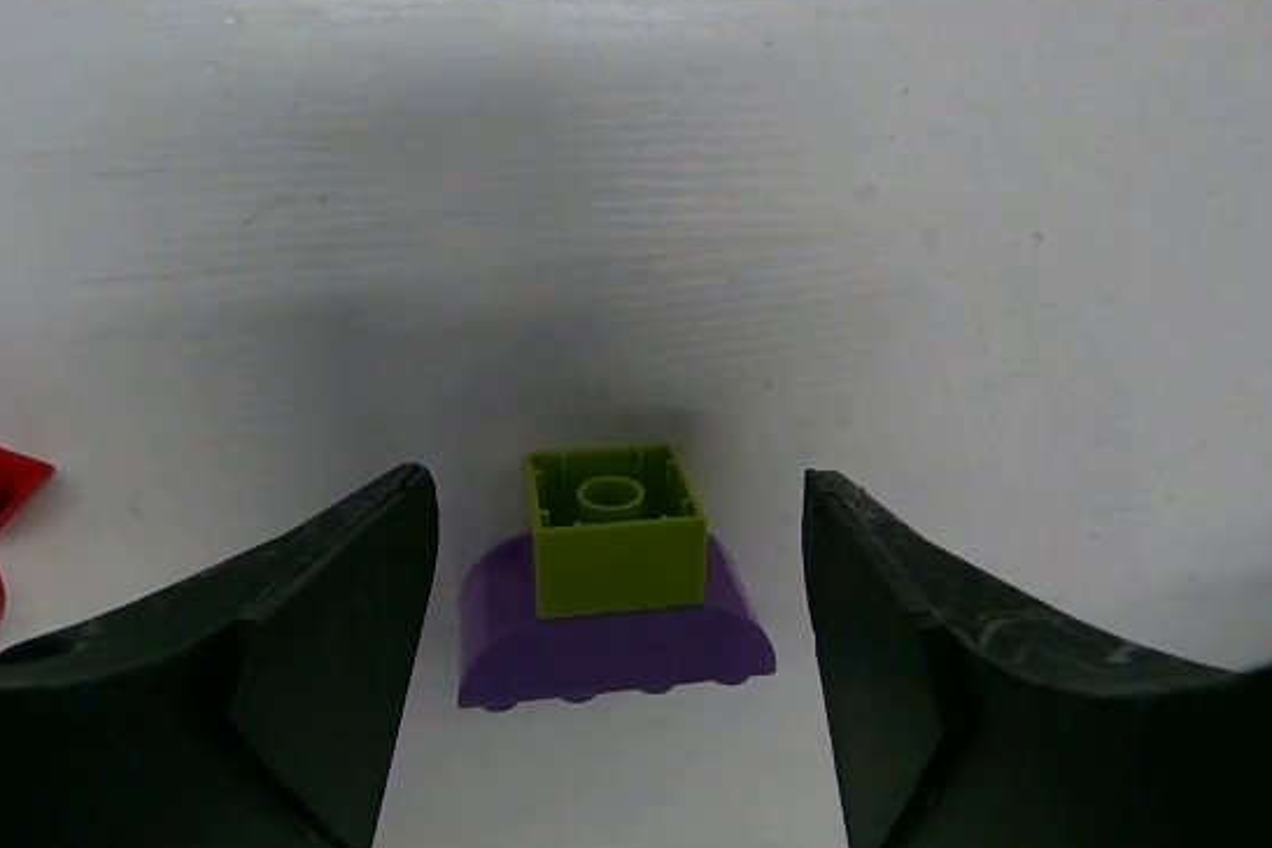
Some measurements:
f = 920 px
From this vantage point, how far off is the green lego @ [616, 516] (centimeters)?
Depth: 17.0cm.

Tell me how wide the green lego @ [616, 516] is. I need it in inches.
Probably around 1.2in.

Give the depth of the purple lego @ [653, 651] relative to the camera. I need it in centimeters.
The purple lego @ [653, 651] sits about 17.7cm away.

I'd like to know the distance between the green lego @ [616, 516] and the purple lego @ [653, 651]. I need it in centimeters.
Best guess: 2.9cm.

